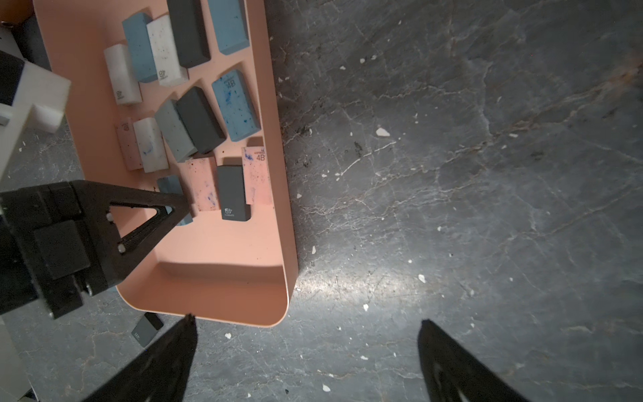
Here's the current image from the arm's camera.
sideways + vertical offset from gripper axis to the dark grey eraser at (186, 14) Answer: Left 9.7 cm / up 13.1 cm.
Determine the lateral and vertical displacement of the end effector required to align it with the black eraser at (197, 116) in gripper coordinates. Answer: Left 9.5 cm / up 6.3 cm.
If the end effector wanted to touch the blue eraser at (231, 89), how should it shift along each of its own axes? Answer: Left 6.3 cm / up 8.2 cm / forward 12.9 cm.
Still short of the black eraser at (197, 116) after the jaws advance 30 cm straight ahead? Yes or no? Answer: No.
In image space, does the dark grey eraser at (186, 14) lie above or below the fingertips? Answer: Above.
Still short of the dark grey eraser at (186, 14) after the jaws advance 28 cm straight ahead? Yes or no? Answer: No.
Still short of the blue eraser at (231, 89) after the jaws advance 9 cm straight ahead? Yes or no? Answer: Yes.
